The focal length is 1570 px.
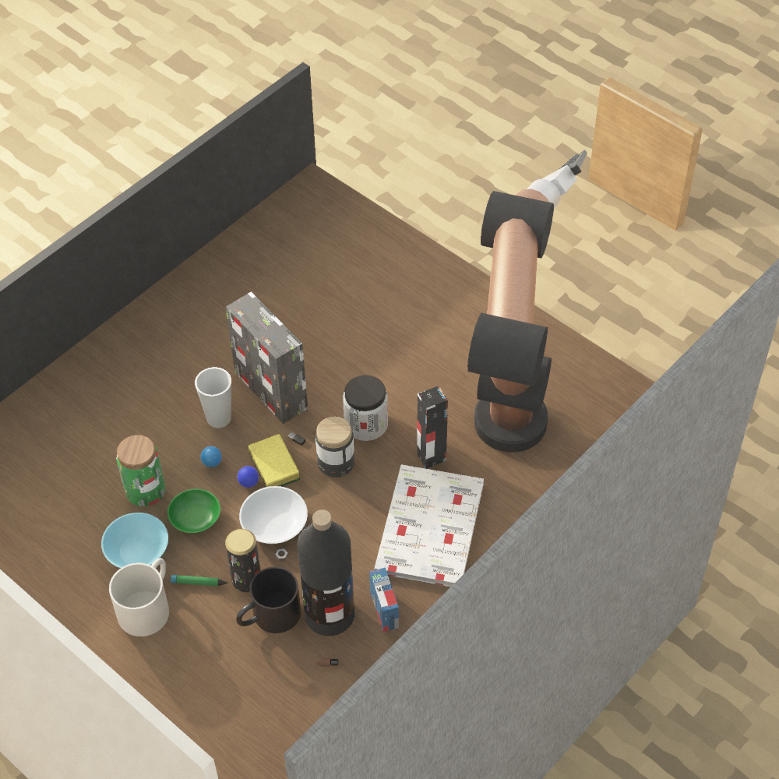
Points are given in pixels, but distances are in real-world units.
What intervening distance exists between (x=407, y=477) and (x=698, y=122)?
1987mm

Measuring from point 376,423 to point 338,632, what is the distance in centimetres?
42.4

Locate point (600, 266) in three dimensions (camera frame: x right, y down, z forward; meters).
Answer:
(0.557, -0.325, 4.130)

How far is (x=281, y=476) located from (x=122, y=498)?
29.8 cm

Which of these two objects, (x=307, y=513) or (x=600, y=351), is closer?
(x=307, y=513)

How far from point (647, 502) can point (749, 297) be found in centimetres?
40.8

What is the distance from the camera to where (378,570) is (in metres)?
2.730

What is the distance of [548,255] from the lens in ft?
13.633

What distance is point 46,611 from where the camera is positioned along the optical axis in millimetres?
2292

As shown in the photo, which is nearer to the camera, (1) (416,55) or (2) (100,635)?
(2) (100,635)

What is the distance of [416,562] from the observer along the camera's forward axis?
280.5 cm

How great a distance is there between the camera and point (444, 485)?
2.904 metres

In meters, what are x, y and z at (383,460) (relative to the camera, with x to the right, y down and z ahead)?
(-0.011, 0.135, 2.960)

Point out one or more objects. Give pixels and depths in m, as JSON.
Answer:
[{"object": "mug", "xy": [273, 600], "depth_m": 2.773}]

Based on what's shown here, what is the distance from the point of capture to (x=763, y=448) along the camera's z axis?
12.356 feet

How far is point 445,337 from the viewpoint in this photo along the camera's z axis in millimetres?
3142

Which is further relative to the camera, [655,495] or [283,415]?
[283,415]

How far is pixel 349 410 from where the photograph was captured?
2.925 metres
